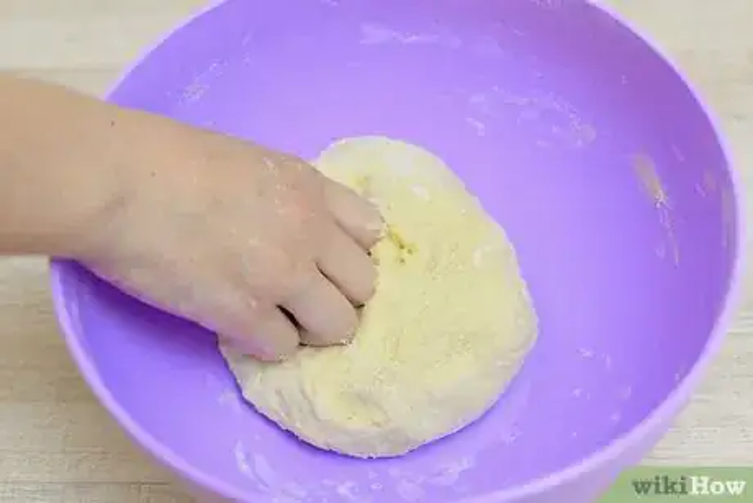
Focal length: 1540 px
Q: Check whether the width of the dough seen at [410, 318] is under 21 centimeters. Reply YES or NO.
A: YES
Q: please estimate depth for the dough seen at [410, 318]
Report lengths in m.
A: About 0.690 meters from the camera.
